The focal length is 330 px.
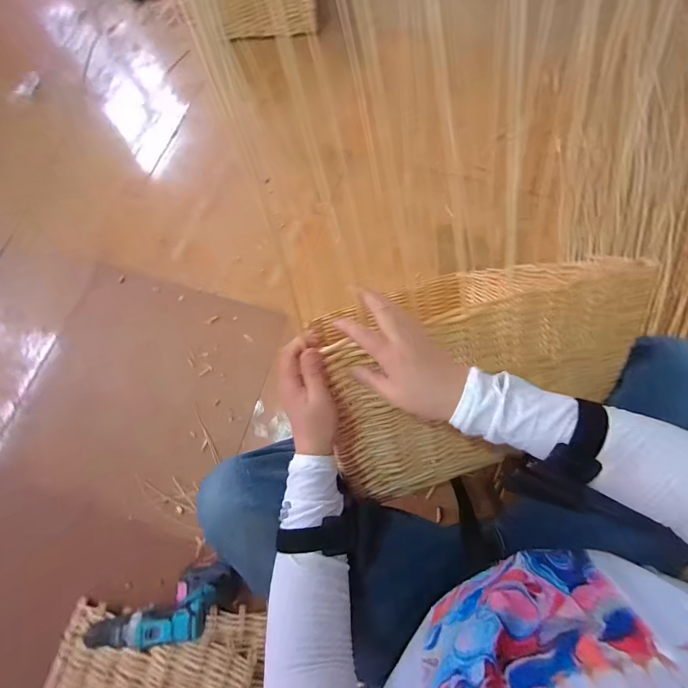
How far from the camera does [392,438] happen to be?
1.512ft

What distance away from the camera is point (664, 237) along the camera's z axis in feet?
3.177

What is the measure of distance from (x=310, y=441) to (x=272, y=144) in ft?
4.105

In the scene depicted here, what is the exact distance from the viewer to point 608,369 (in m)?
0.488

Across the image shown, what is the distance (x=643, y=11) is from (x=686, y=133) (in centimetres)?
48.4

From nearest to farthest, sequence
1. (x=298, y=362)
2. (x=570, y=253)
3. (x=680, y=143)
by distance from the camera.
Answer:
(x=298, y=362) → (x=570, y=253) → (x=680, y=143)

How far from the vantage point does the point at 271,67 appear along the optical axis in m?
1.200

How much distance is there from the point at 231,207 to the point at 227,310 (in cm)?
44.4

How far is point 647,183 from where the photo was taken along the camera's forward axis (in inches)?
40.62

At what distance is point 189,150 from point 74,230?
0.515m

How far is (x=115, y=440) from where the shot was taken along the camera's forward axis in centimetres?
128.6

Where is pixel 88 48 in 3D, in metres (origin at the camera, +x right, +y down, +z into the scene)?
(-1.035, -1.196, 1.342)

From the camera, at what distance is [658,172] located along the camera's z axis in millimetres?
1043

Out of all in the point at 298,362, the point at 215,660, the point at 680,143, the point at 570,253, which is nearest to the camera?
the point at 298,362

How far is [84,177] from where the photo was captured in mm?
1477

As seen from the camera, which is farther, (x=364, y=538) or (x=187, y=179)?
(x=187, y=179)

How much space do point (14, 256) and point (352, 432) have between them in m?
1.323

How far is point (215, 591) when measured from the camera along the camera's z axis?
2.459 feet

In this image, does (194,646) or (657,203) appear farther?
(657,203)

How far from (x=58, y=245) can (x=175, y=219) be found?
0.455m

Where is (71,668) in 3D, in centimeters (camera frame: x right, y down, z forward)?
(-59.4, 70.9, 72.5)

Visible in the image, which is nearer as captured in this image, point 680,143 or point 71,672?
point 71,672

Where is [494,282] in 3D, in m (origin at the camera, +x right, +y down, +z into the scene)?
(0.322, -0.132, 0.709)
